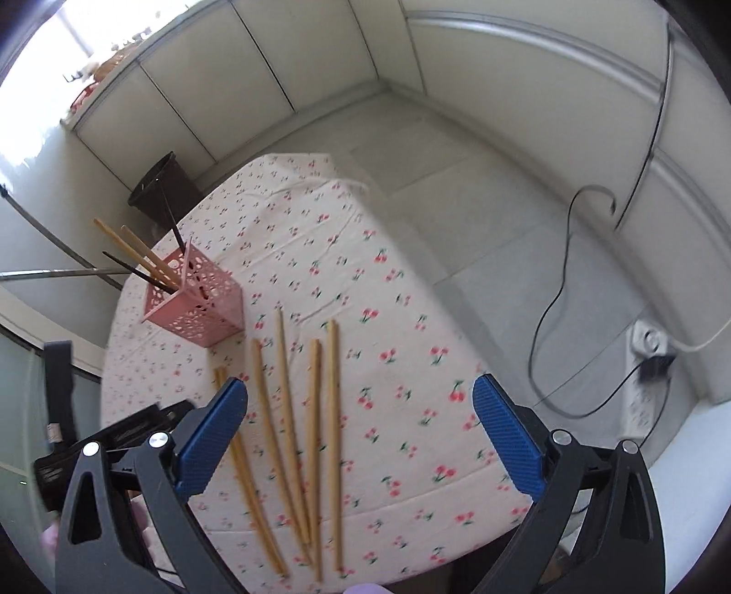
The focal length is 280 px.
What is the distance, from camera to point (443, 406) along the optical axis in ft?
0.675

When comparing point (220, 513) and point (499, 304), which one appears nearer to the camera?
point (220, 513)

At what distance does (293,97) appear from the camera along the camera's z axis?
0.921 m

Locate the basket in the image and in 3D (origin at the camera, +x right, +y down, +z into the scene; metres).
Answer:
(197, 302), at (-0.158, 0.000, 0.241)

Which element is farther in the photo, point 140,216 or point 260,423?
point 140,216

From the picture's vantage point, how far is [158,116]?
2.328 feet

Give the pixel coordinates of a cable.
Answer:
[557, 294]

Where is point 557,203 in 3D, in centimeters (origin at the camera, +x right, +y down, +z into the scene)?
(47.8, -23.9, 52.9)

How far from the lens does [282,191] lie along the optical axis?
1.295 ft

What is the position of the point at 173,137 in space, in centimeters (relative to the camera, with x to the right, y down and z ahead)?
(-76.7, -67.6, 81.6)

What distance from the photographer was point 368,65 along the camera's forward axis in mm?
893

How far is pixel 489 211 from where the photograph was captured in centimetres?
58.2

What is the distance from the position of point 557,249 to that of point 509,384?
0.310 meters

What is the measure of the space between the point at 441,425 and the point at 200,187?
133.5 cm

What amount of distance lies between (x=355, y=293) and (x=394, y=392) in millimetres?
106

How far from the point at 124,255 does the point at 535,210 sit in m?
1.303

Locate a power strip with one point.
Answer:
(649, 347)

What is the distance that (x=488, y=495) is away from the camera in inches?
6.34

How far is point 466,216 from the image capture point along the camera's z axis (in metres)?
0.595

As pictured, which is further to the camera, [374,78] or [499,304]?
[374,78]
